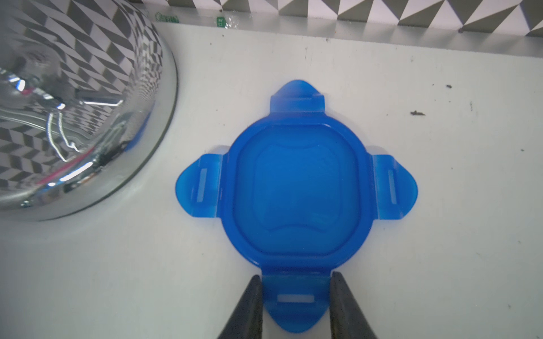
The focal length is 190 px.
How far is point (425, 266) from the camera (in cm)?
9.7
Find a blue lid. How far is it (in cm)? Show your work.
Position in the image: (297, 189)
Edges: (243, 131), (350, 256)
Size in pixels = √((350 - 243)² + (256 - 131)²) = 165 px
Actual size ≈ 8.6 cm
Distance from the camera = focal length × actual size / size in pixels = 190 × 8.6 / 165 = 9.9 cm
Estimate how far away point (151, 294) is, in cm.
9.9
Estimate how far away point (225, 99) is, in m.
0.130
